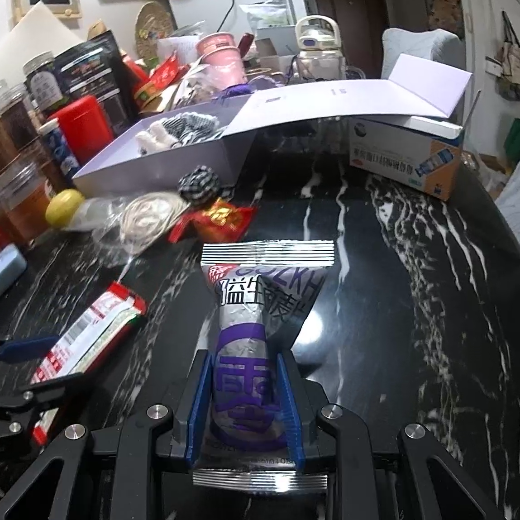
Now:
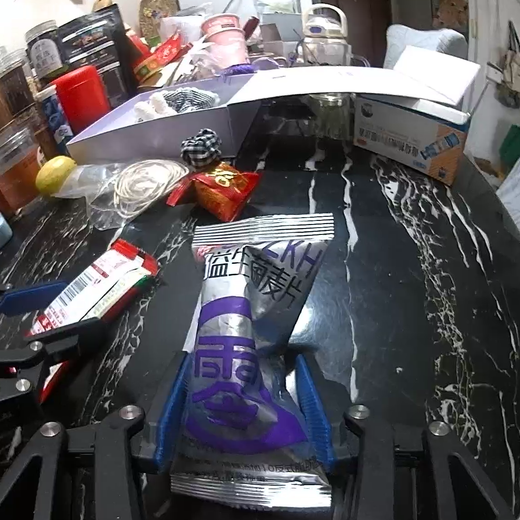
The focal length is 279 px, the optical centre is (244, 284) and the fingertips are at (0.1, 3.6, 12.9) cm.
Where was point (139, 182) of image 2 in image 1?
[143, 218]
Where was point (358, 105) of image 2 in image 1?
[351, 126]
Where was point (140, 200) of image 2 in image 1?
[145, 236]
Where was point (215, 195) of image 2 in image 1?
[212, 233]
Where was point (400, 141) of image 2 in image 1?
[394, 160]
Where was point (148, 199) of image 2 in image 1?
[152, 235]
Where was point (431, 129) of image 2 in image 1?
[424, 146]
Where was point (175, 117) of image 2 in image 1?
[174, 151]
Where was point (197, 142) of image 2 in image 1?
[193, 182]
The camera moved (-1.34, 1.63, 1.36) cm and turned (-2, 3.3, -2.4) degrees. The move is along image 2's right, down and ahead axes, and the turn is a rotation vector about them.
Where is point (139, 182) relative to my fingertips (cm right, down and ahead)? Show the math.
In image 1: (143, 218)
Lens distortion: too large to triangulate
Depth ~ 23.0 cm
Right of the camera ~ -9.6 cm
Down from the camera ~ -9.3 cm
Offset = (right, down, depth) - fingertips = (-9.6, -9.3, 23.0) - (0.1, 3.6, 12.9) = (-9.7, -12.9, 10.1) cm
Between the fingers? no
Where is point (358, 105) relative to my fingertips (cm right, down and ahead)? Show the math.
In image 1: (351, 126)
Lens distortion: too large to triangulate
Depth ~ 22.5 cm
Right of the camera ~ 11.6 cm
Down from the camera ~ -18.2 cm
Offset = (right, down, depth) - fingertips = (11.6, -18.2, 22.5) - (0.1, 3.6, 12.9) = (11.5, -21.8, 9.6) cm
Between the fingers? no
